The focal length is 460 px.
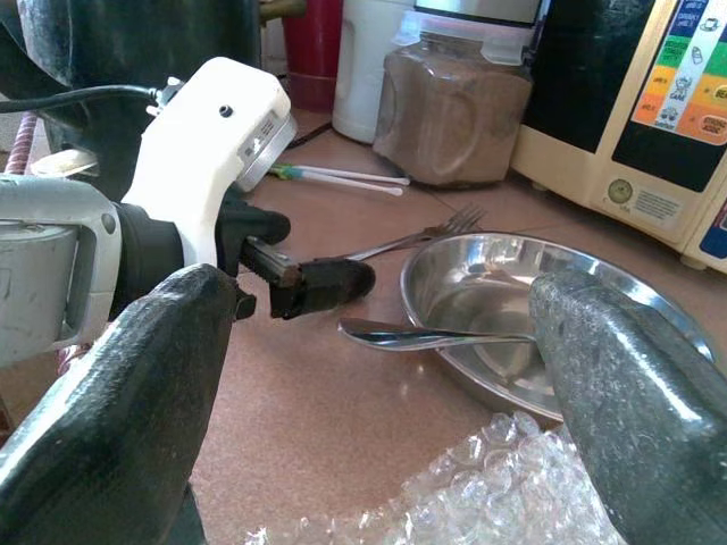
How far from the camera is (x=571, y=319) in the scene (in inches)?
3.24

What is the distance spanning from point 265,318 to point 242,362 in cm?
3.6

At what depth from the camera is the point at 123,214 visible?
161 millimetres

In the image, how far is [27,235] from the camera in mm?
125

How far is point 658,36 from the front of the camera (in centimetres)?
32.7

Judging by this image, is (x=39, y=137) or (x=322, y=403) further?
(x=39, y=137)

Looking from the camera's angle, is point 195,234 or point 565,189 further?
point 565,189

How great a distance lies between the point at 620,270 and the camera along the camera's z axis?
26.8 cm

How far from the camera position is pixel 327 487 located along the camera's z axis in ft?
0.566

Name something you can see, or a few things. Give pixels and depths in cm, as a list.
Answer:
- spoon [432, 334]: 20.3 cm

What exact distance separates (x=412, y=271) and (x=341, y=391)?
0.277 feet

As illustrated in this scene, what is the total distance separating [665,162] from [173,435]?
0.384 m

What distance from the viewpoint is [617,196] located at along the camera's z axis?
0.372 metres

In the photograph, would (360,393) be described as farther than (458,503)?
Yes

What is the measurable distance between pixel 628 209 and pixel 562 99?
0.377 feet

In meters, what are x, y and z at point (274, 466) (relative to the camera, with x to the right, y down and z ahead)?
(-0.035, 0.078, 0.178)

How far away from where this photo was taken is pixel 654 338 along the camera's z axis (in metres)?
0.067

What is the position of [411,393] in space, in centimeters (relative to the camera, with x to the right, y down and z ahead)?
(2.3, 6.1, 21.8)
